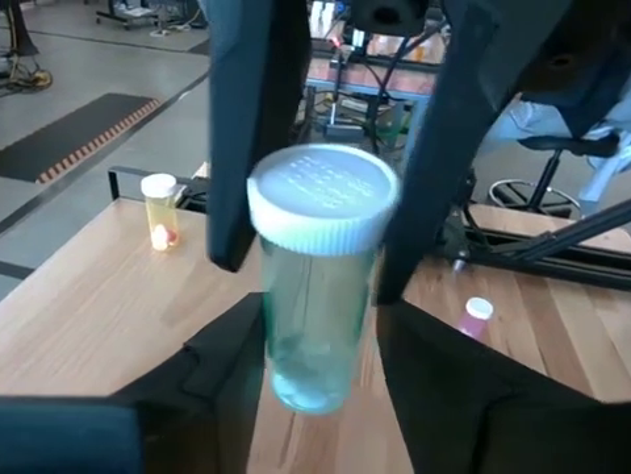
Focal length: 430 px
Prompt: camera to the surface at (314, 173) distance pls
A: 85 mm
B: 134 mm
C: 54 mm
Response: A

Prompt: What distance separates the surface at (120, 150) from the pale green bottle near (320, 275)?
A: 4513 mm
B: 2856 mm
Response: B

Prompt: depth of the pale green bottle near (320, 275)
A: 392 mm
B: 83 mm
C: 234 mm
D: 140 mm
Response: B

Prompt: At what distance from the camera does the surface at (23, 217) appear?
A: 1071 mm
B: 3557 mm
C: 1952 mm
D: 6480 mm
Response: C

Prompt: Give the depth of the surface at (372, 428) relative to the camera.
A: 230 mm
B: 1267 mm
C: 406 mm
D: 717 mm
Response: C

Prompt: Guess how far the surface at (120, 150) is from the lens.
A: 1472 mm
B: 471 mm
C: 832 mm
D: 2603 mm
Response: D

